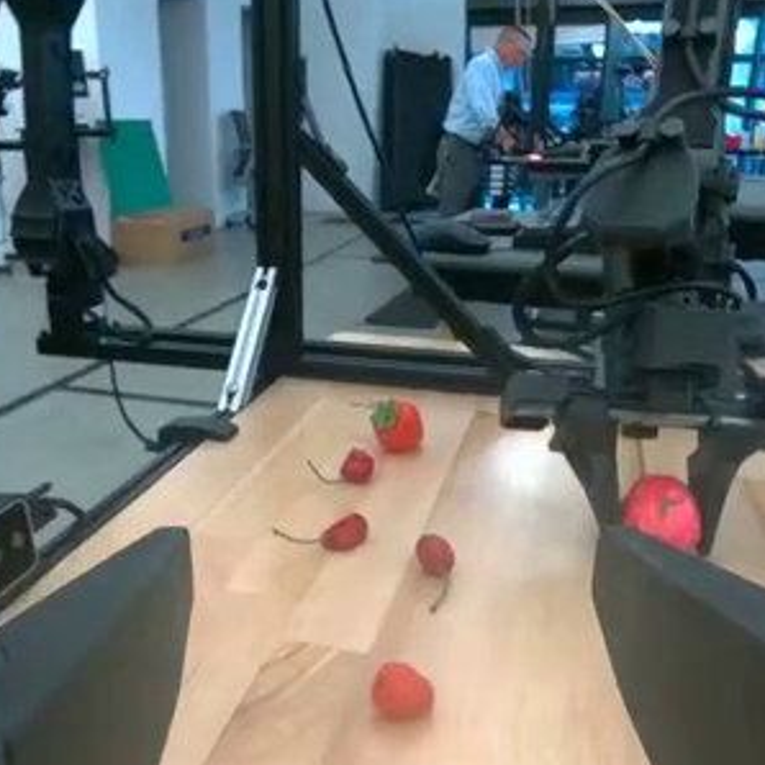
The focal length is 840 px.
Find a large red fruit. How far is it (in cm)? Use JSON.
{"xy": [661, 509], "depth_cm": 47.1}
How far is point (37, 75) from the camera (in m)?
0.762
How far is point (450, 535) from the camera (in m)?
0.523
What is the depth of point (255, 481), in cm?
59.9
